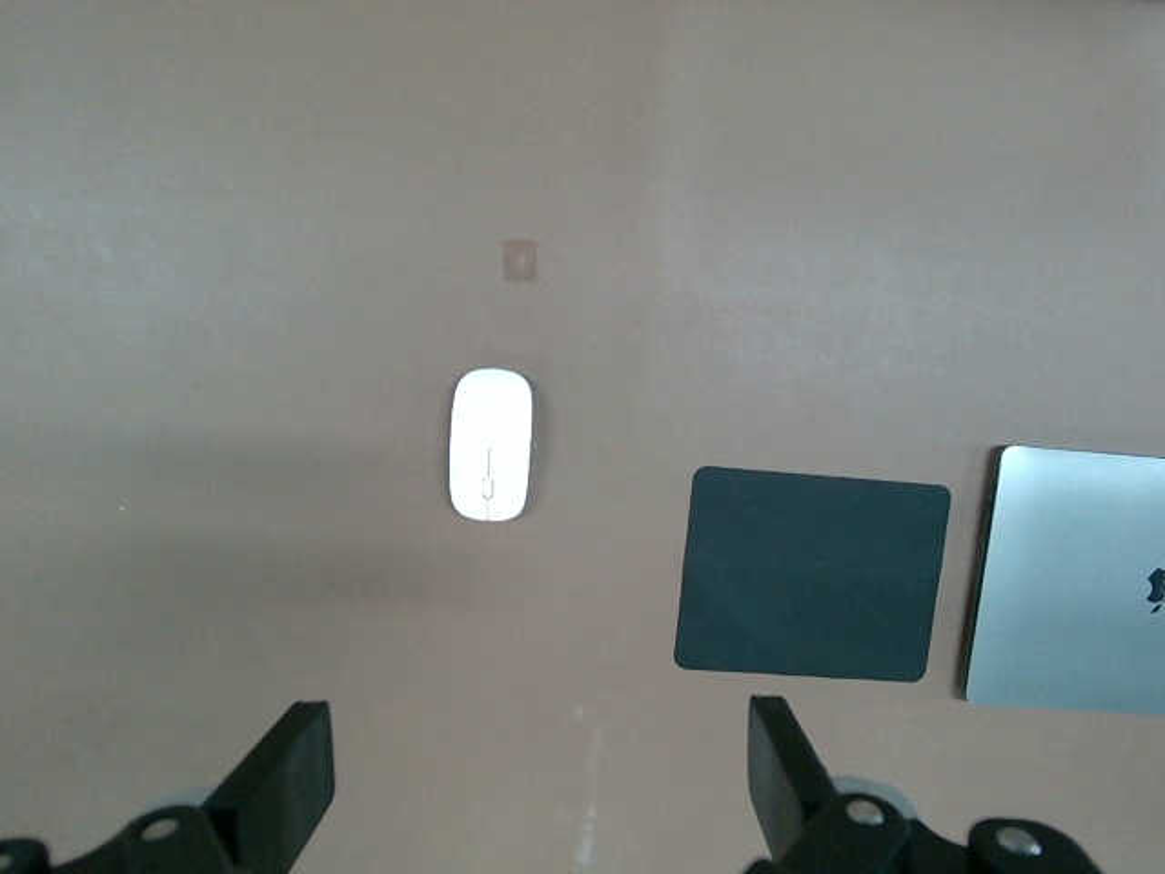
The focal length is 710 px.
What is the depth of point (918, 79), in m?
0.515
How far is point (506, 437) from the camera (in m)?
0.518
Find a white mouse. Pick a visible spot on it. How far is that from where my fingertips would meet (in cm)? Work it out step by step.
Where the fingertips would meet: at (543, 711), depth ≈ 16.4 cm
White mouse: at (492, 428), depth ≈ 51.8 cm
Ahead = object depth - fingertip depth = 51.8 - 16.4 = 35.4 cm
Right of the fingertips ≈ -6.0 cm
Down from the fingertips ≈ -7.4 cm
Straight-line distance = √(ahead² + right² + down²) = √(35.4² + (-6.0)² + (-7.4)²) = 36.7 cm
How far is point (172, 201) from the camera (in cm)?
49.6
